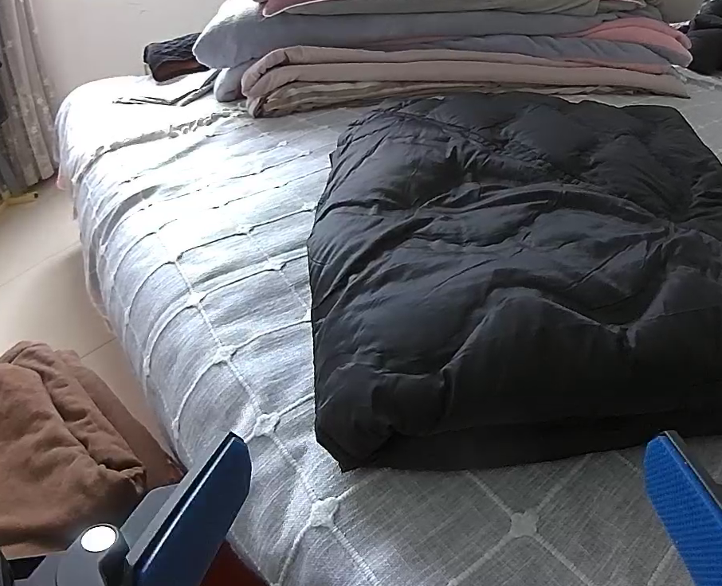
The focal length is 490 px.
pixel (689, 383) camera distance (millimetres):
200
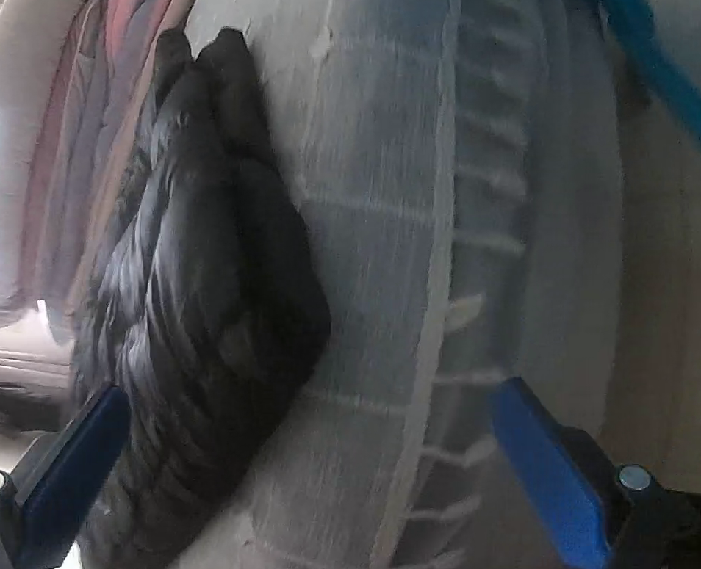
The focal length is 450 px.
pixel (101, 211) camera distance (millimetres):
739
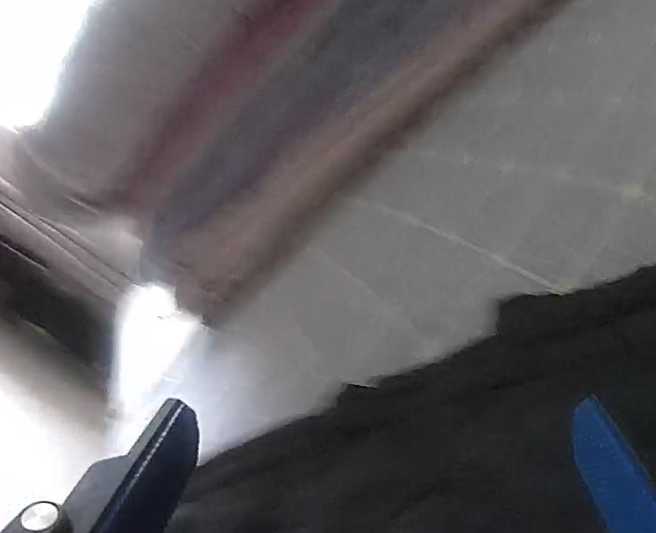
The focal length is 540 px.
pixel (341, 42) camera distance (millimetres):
539
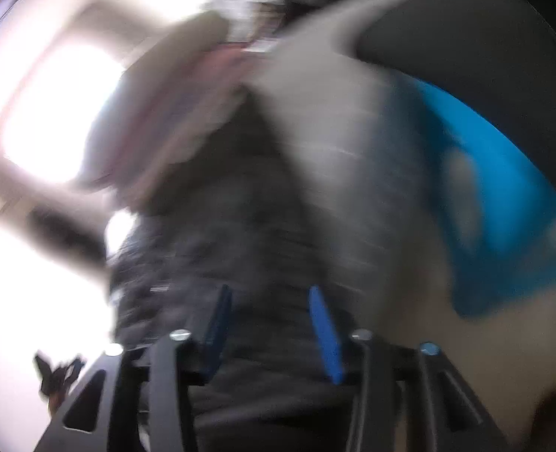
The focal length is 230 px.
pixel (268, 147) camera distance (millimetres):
332
